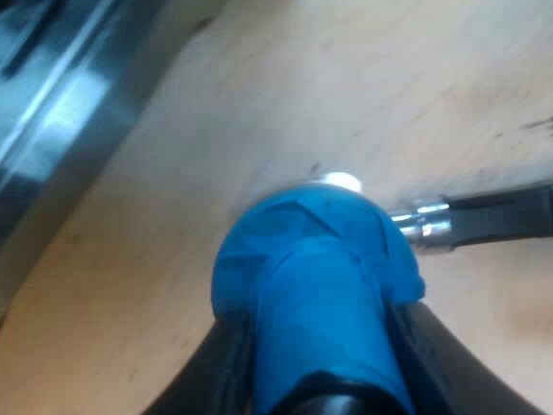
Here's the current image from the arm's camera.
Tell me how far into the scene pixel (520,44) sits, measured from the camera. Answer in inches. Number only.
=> 11
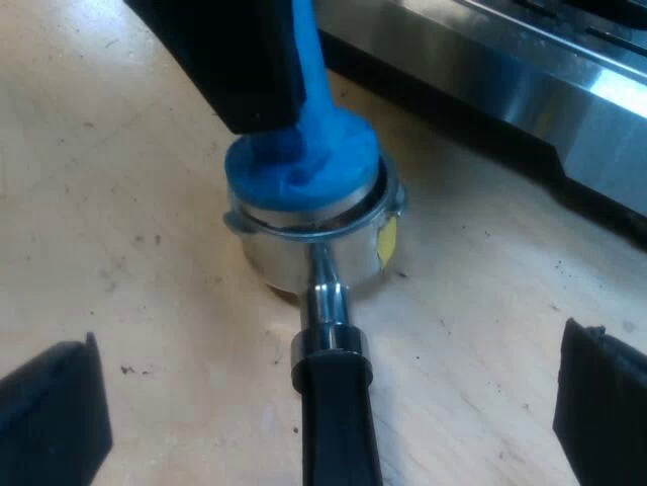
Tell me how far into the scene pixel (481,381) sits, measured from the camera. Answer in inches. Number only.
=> 8
